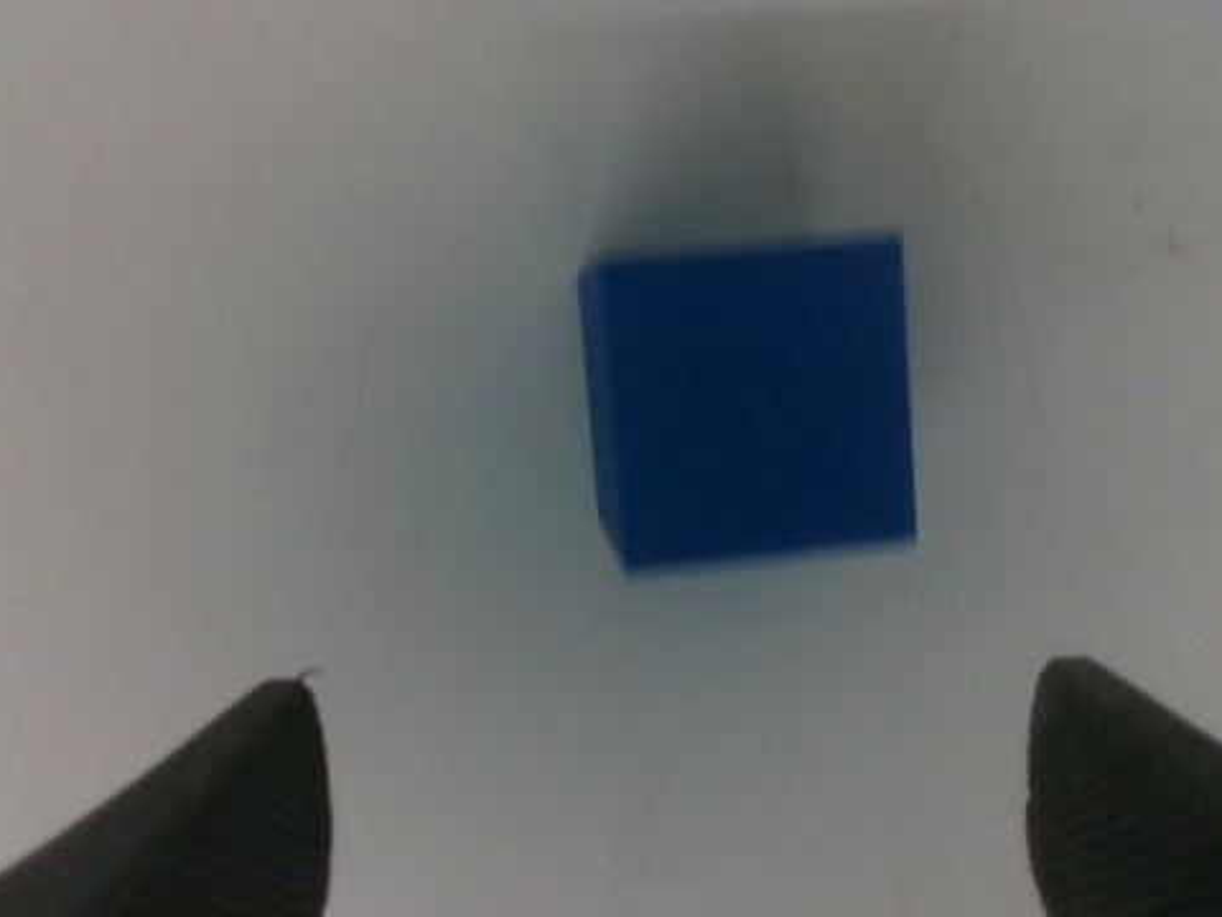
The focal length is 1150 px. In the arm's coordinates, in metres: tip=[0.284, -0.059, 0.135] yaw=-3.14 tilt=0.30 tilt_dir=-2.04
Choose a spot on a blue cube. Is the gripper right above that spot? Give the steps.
Blue cube: pixel (754, 401)
Where the gripper would land: (587, 535)
Offset right in the picture ≈ 0.024 m
Offset up in the picture ≈ 0.030 m
Picture right, in the arm's axes = (cos(yaw), sin(yaw)) = (cos(-3.14), sin(-3.14)) = (-1.000, -0.002)
Picture up, in the arm's axes = (-sin(yaw), cos(yaw)) = (0.002, -1.000)
Move = offset right × picture right + offset up × picture up = 0.024 × (-1.000, -0.002) + 0.030 × (0.002, -1.000) = (-0.024, -0.030) m
New position = tip + move = (0.284, -0.059) + (-0.024, -0.030) = (0.260, -0.089) m
Length of the move = √((-0.024)² + (-0.030)²) = 0.038 m
Lined up (within 0.02 m)? 0.038 ≥ 0.02, so no
